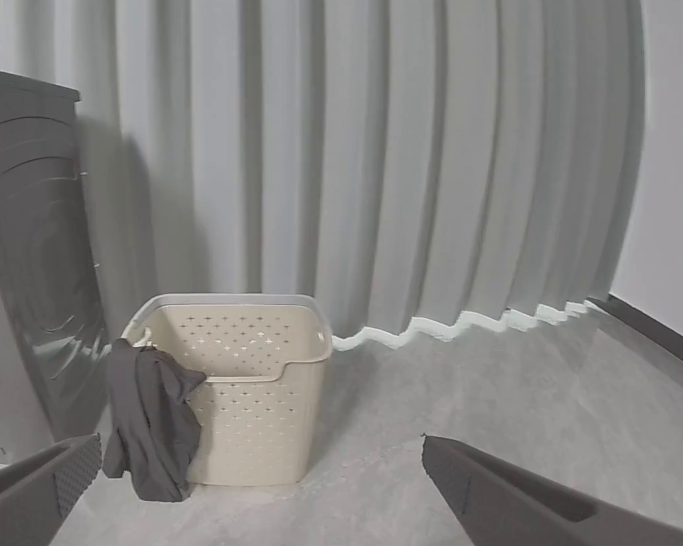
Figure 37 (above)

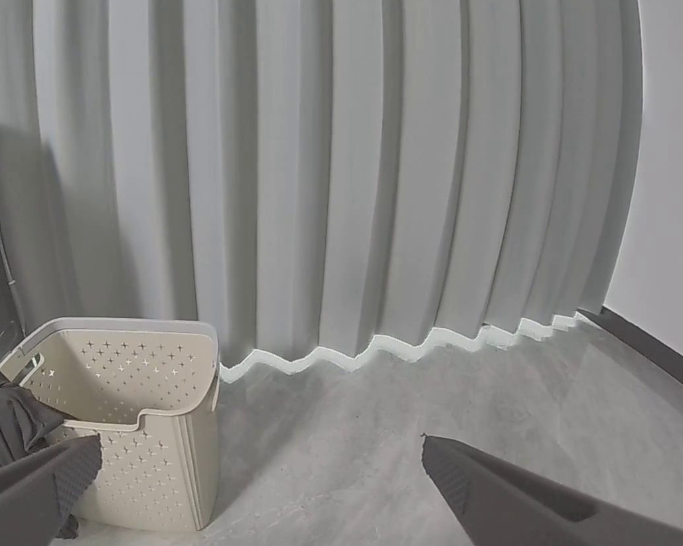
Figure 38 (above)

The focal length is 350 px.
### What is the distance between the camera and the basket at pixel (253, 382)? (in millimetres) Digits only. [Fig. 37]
557

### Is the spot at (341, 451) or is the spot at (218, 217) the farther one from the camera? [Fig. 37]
spot at (218, 217)

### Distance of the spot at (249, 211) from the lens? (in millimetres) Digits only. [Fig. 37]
1009

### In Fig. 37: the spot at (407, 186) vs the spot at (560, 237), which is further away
spot at (560, 237)

